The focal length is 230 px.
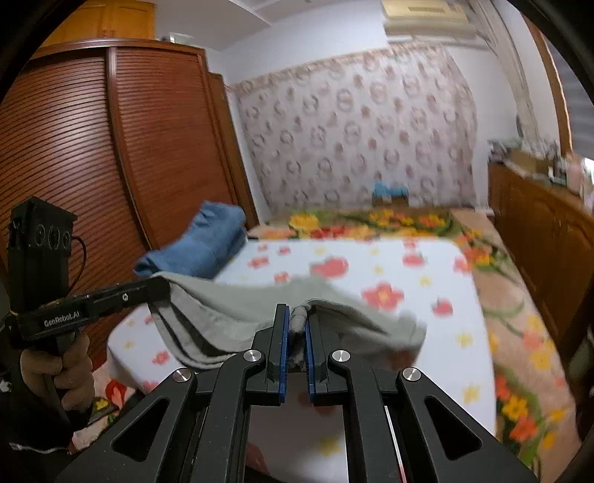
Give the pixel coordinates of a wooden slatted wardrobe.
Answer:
(93, 167)

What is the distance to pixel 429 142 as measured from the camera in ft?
5.207

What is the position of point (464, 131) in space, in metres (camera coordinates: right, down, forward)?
(1.469, -1.064, 1.377)

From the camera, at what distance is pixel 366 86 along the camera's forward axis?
5.133ft

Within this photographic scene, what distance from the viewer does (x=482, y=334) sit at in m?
0.214

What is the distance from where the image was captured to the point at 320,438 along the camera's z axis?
21.0 cm

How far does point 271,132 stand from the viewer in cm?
208.8

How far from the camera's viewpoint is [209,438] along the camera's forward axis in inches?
1.71

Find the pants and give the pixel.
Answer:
[223,312]

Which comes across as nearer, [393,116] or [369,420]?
[369,420]

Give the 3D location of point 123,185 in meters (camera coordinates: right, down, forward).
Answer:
(-0.720, -0.302, 0.774)

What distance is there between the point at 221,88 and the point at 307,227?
5.849ft

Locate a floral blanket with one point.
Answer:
(520,334)

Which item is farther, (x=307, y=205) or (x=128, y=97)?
(x=307, y=205)

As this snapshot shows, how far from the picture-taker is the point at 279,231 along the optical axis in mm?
1423

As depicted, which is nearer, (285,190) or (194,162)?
(194,162)

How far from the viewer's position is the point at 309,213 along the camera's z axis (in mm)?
1646

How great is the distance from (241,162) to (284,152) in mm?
450

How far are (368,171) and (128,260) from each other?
6.457 ft

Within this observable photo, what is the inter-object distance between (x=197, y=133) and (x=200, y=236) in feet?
3.135
